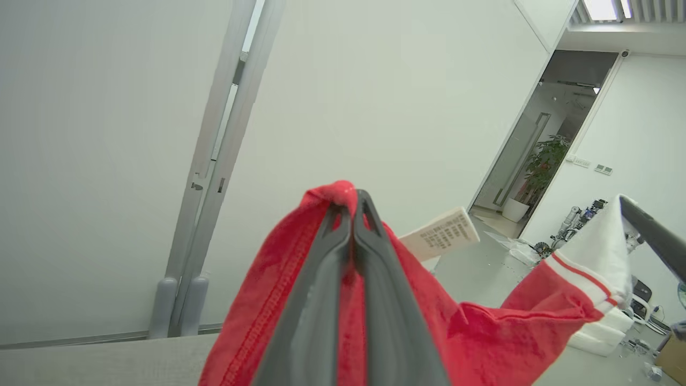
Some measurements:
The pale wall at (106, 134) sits 43.0 centimetres from the camera.
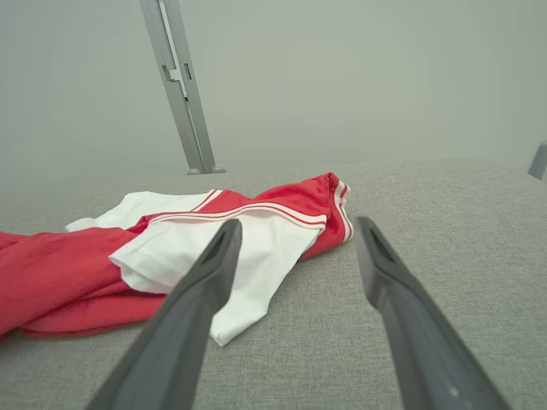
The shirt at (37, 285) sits 20.3 centimetres from the camera.
